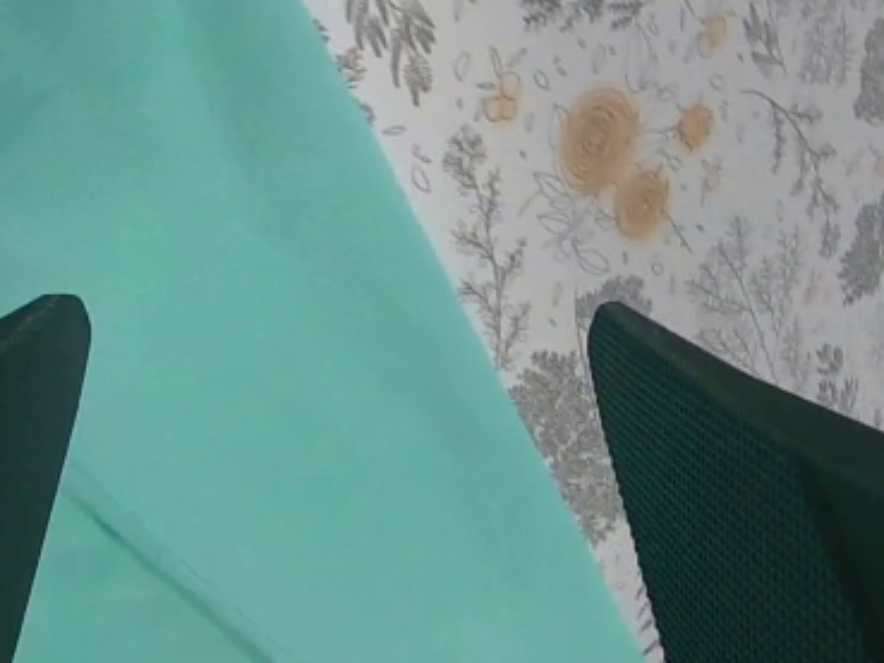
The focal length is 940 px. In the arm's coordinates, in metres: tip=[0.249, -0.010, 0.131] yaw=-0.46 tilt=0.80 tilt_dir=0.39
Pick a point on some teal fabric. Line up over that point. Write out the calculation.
Teal fabric: pixel (39, 73)
Going straight down, the gripper lands at: (77, 163)
Gap right in the image ≈ -0.008 m
Gap up in the image ≈ 0.024 m
Image right, in the arm's axes = (cos(yaw), sin(yaw)) = (cos(-0.46), sin(-0.46)) = (0.896, -0.444)
Image up, in the arm's axes = (-sin(yaw), cos(yaw)) = (0.444, 0.896)
Move = gap right × image right + gap up × image up = -0.008 × (0.896, -0.444) + 0.024 × (0.444, 0.896) = (0.003, 0.025) m
New position = tip + move = (0.249, -0.010) + (0.003, 0.025) = (0.252, 0.015) m
Distance to move = √(0.003² + 0.025²) = 0.025 m
Lined up already (within 0.02 m)? 0.025 ≥ 0.02, so no
